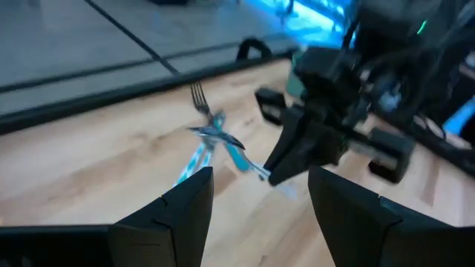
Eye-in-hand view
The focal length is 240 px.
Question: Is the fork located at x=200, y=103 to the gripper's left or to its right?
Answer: Hmm, left.

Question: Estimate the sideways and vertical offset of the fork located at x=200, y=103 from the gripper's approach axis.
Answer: Go 8.6 centimetres left and 4.4 centimetres down.

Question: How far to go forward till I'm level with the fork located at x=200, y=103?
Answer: That'd be 35.8 centimetres.

